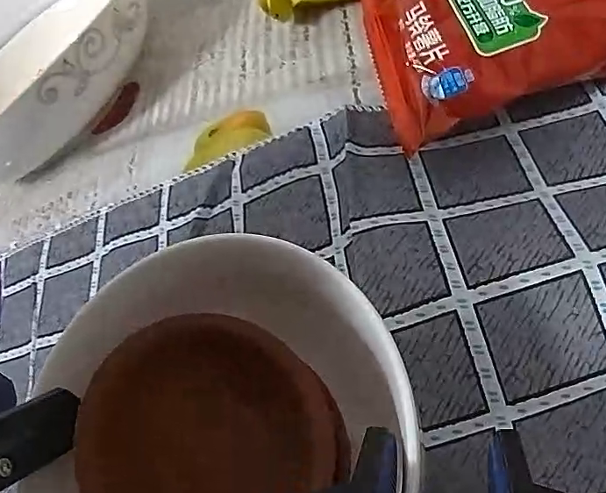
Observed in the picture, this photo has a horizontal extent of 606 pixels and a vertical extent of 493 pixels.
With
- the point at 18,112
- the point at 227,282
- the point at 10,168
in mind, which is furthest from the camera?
the point at 10,168

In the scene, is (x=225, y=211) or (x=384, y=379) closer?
(x=384, y=379)

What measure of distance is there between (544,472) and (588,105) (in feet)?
0.515

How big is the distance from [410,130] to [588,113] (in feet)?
0.259

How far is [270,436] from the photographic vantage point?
0.426ft

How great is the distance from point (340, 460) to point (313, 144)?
146 mm

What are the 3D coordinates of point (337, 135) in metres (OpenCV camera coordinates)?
(0.013, -0.048, 0.230)

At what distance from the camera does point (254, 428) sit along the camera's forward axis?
131 millimetres

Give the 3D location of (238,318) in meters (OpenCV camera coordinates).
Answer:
(-0.017, 0.018, 0.141)

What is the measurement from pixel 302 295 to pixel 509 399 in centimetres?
7.0

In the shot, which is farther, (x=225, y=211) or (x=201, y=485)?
(x=225, y=211)

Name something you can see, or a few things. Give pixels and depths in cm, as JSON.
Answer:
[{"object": "brown dish", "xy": [208, 439], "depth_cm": 13.2}]

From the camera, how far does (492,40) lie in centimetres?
18.4

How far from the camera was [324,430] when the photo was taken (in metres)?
0.127

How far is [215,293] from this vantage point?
157 millimetres

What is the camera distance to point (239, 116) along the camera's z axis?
268 millimetres

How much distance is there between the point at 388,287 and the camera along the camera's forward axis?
18.3cm

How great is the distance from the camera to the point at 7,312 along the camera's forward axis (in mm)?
273
